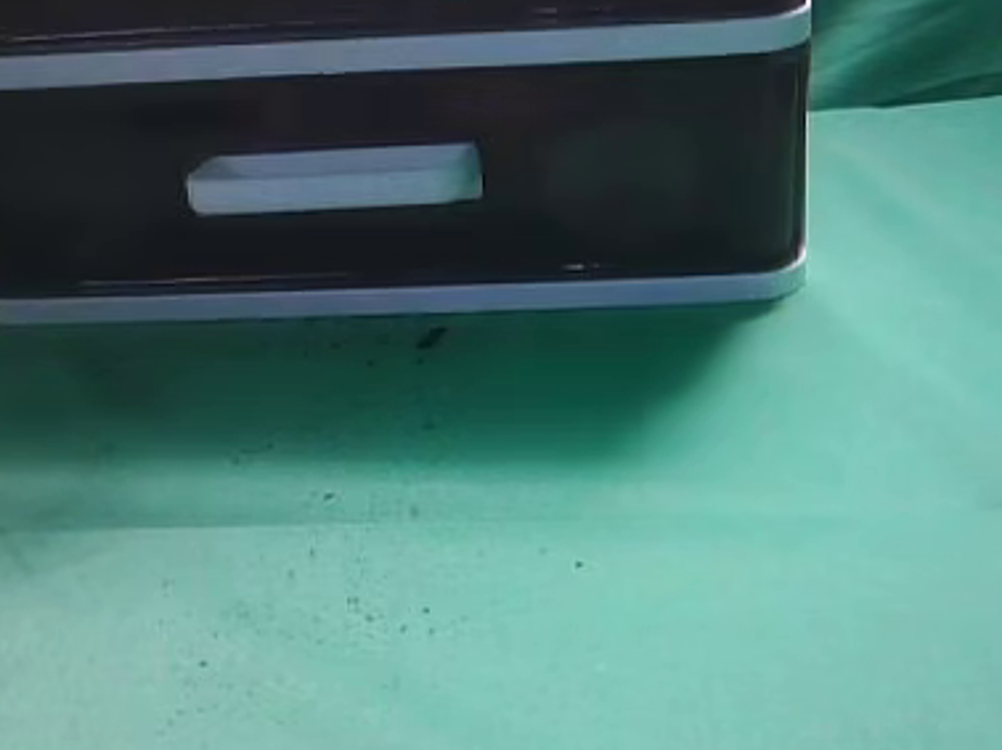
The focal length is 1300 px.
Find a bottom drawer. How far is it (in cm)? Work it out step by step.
Location: (364, 184)
Edge pixels: (365, 76), (377, 311)
Size in pixels = sqrt((377 - 365)^2 + (311 - 76)^2) = 235 px
Real size ≈ 8.7 cm
Distance from the camera = focal length * real size / size in pixels = 1300 * 8.7 / 235 = 48.1 cm
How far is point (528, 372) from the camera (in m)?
0.462
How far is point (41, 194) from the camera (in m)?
0.492
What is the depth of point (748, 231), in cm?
47.4
